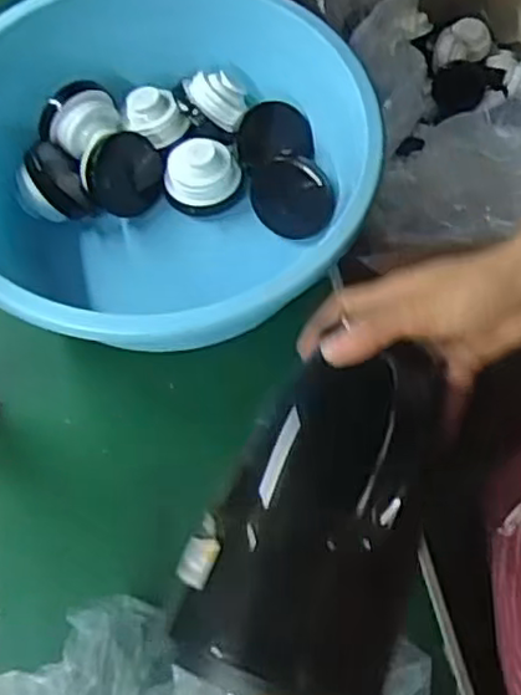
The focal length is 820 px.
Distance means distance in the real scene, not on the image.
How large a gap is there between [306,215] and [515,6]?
56.1cm

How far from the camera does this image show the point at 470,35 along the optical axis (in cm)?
116.2

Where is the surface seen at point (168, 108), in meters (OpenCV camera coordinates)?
(-0.086, -0.226, 0.769)

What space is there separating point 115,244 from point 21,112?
5.57 inches

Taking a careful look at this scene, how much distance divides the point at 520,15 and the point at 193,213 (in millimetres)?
622

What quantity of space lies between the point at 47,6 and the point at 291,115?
9.04 inches

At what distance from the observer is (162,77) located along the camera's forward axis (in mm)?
785

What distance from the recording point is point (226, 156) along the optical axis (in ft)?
2.463

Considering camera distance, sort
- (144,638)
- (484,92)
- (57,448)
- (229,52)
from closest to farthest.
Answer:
(144,638) → (57,448) → (229,52) → (484,92)

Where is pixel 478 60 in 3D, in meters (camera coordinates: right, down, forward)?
(0.320, -0.423, 1.162)

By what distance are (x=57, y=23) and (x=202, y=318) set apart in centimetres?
32.1

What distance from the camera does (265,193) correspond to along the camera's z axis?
76.8 centimetres

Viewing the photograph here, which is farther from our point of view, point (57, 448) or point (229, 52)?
point (229, 52)

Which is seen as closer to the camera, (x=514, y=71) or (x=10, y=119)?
(x=10, y=119)

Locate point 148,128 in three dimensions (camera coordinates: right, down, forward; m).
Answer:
(-0.104, -0.205, 0.763)

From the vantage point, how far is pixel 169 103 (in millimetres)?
768

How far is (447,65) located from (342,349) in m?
0.799

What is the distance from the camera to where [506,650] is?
479 millimetres

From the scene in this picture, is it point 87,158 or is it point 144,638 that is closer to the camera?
point 144,638

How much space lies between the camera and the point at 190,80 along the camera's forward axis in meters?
0.778

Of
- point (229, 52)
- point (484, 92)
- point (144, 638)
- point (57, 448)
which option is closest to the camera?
point (144, 638)

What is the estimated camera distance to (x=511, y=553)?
1.584ft

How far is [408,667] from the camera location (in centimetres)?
55.6
